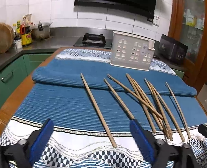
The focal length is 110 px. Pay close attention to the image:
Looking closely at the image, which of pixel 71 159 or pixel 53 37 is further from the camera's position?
pixel 53 37

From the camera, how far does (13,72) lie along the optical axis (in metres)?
0.568

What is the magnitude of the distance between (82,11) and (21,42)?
716 mm

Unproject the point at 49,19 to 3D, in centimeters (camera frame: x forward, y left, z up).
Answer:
(95.6, 60.2, 78.1)

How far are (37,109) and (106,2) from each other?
3.827 feet

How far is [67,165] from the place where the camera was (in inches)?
4.88

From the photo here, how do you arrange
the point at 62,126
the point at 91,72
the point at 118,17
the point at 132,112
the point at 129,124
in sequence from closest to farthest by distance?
1. the point at 62,126
2. the point at 129,124
3. the point at 132,112
4. the point at 91,72
5. the point at 118,17

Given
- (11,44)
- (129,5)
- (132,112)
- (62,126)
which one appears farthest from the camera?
(129,5)

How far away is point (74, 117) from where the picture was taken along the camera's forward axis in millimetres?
214

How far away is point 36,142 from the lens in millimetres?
61

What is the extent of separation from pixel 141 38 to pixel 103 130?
14.16 inches

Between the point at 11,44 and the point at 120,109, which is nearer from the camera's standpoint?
the point at 120,109

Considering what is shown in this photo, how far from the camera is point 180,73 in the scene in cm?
85.1

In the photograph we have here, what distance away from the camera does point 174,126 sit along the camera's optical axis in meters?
0.223

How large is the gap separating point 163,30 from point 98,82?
1337 mm

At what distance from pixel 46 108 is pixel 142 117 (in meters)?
0.235

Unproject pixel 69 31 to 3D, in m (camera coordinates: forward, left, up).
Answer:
(1.059, 0.367, 0.607)

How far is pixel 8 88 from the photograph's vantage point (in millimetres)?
514

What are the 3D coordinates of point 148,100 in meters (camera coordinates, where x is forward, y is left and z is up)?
(0.281, -0.129, -0.046)

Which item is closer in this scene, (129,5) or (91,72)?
(91,72)

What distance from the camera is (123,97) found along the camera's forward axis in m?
0.293

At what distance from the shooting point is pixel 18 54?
23.30 inches

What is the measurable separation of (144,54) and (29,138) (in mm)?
459
